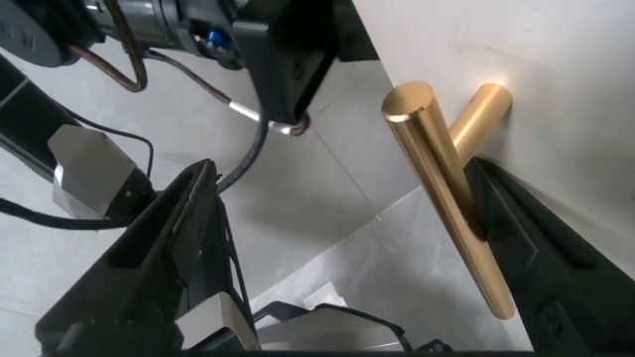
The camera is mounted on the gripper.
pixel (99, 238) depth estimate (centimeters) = 74
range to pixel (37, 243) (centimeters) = 69
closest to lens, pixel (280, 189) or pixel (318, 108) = pixel (318, 108)
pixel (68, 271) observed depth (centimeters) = 76
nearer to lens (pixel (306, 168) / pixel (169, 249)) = pixel (169, 249)
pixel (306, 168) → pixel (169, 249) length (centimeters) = 70
